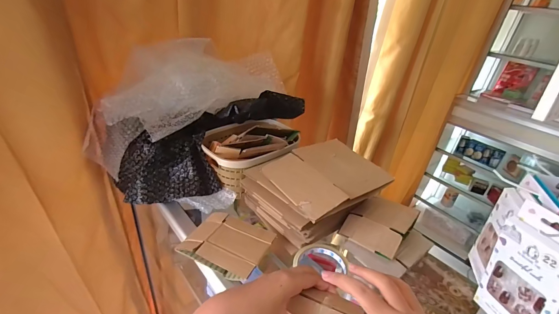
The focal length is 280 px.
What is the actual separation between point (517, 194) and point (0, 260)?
0.835 meters

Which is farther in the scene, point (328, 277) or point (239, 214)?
point (239, 214)

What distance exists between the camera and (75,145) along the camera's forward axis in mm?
599

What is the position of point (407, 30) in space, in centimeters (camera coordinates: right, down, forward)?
(45.9, -45.5, 100.9)

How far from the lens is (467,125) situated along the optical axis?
165.2 centimetres

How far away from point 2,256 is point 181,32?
2.003 ft

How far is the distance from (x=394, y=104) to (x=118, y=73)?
103.0cm

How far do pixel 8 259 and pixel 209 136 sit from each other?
1.460 feet

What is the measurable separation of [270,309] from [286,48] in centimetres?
70.8

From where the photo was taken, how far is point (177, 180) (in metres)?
0.571

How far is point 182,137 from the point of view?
59.1cm

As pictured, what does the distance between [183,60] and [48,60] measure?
0.259 m

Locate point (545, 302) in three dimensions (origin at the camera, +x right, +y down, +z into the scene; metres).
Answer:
(0.250, 0.137, 0.266)

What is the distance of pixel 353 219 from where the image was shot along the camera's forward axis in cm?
52.1

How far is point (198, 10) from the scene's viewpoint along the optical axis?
0.723 metres

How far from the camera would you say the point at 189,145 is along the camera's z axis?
58.3 cm

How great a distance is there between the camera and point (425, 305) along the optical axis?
5.244 ft

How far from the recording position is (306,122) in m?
1.020

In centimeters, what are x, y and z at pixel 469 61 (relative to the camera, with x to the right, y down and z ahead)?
(97.3, -49.3, 144.3)

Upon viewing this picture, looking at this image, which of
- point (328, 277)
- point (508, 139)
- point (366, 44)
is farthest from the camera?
point (508, 139)

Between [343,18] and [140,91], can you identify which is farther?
[343,18]

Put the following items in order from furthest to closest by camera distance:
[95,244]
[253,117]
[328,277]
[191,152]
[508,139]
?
[508,139] → [95,244] → [253,117] → [191,152] → [328,277]

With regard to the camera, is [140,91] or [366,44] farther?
[366,44]
